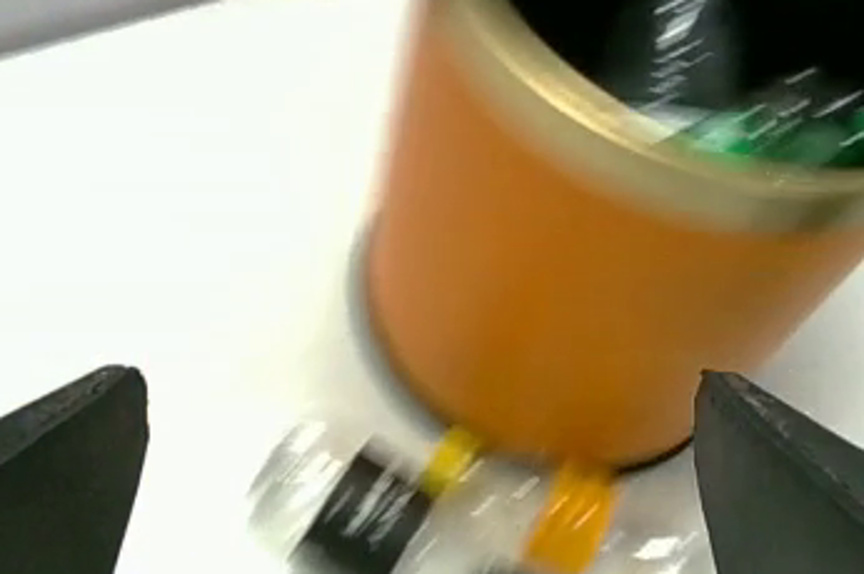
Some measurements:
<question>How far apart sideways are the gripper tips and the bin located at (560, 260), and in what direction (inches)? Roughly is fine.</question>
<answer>Right 2 inches.</answer>
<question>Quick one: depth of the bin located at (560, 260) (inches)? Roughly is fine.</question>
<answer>Approx. 14 inches.</answer>
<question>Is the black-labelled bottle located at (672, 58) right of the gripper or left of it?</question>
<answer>Right.</answer>
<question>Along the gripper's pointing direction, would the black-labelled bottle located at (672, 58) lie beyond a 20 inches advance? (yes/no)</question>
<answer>No.</answer>
